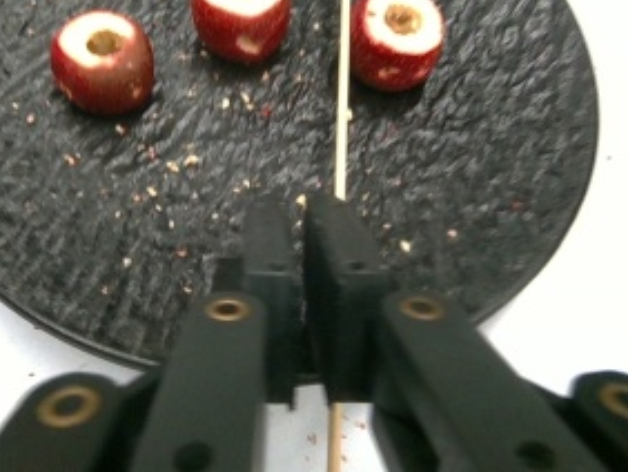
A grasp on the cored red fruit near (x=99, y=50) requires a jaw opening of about 0.028 meters.
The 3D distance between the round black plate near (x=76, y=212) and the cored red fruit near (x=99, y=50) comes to 0.048 meters.
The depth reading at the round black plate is 0.127 meters.
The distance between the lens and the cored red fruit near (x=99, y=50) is 0.138 meters.
